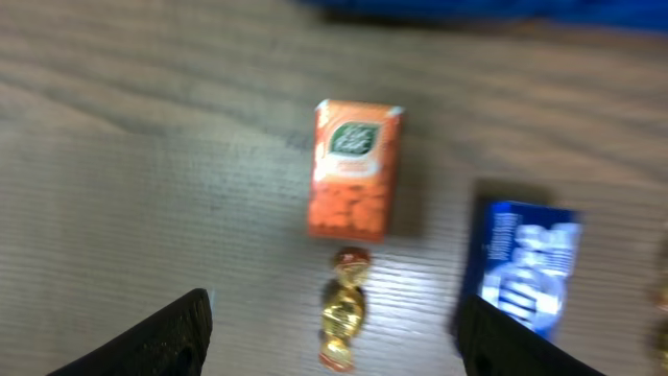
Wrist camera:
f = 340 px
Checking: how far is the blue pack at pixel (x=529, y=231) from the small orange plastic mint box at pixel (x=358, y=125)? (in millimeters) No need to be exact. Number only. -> 92
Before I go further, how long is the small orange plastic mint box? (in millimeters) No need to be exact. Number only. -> 64
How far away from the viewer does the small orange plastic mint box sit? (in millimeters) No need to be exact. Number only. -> 155
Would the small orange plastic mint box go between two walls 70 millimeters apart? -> Yes
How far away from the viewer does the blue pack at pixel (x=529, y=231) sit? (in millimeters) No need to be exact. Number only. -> 154
